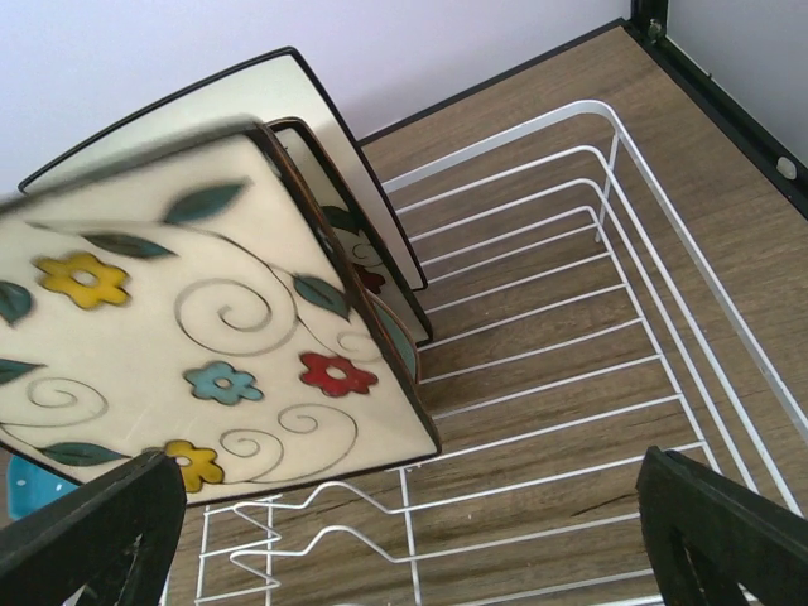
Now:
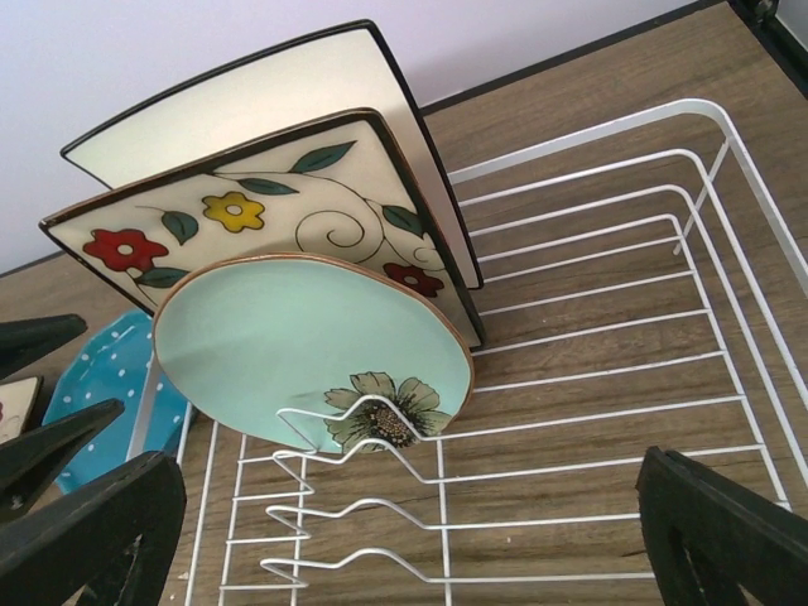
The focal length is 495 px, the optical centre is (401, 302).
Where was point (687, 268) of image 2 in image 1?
[605, 250]
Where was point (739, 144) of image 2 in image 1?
[627, 138]
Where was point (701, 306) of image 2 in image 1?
[620, 282]
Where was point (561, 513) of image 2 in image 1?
[514, 484]
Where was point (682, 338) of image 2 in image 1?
[609, 314]
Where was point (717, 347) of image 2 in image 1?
[636, 316]
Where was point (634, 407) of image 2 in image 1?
[572, 379]
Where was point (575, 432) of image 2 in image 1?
[521, 409]
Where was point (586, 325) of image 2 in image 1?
[524, 312]
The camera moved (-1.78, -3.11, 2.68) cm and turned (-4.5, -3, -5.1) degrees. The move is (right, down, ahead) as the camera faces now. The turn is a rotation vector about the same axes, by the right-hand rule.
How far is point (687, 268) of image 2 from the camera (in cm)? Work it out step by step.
In image 1: (605, 250)
Lens distortion: small
Corrected for the turn = (605, 250) rotated by (4.5, 3, 5.1) degrees = (644, 229)
Disparity in x = 644 - 687 = -43 px
Pixels from centre = 644 - 401 = 243 px
Depth = (focal length · move right - pixels from centre · move ahead) / disparity = (495 · (-1.78) - 243 · 2.68) / (-43) = (-881.1 - 651.24) / (-43) = -1532.34 / (-43) = 35.6 cm
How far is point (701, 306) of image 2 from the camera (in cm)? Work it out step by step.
In image 1: (620, 282)
Lens distortion: small
Corrected for the turn = (620, 282) rotated by (4.5, 3, 5.1) degrees = (656, 263)
Disparity in x = 656 - 701 = -45 px
Pixels from centre = 656 - 401 = 255 px
Depth = (focal length · move right - pixels from centre · move ahead) / disparity = (495 · (-1.78) - 255 · 2.68) / (-45) = (-881.1 - 683.4) / (-45) = -1564.5 / (-45) = 34.8 cm
